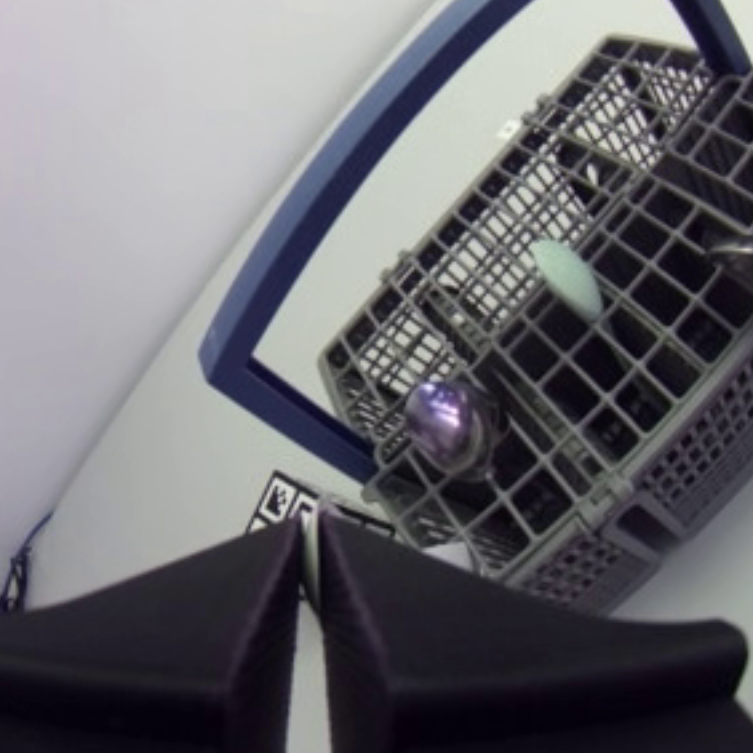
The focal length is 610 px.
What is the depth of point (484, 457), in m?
0.187
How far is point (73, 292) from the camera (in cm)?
65.4
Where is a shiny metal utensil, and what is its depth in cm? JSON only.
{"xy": [455, 417], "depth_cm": 18.5}
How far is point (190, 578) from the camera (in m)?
0.067
